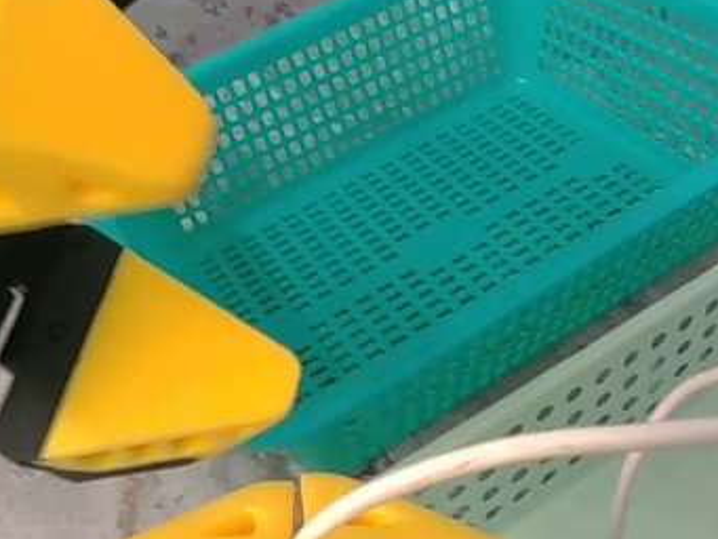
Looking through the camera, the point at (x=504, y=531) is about 0.361 metres away.
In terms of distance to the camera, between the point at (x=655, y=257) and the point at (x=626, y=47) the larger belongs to the point at (x=626, y=47).
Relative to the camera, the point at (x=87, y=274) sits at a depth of 0.212 metres.
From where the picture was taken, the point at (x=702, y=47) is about 0.462 metres away.
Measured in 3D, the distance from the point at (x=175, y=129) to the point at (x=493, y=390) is 0.340 metres.
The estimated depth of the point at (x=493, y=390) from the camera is 0.424 metres.
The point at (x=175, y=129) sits 0.106 metres from the camera.
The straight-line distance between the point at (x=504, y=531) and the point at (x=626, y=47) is 0.303 metres.
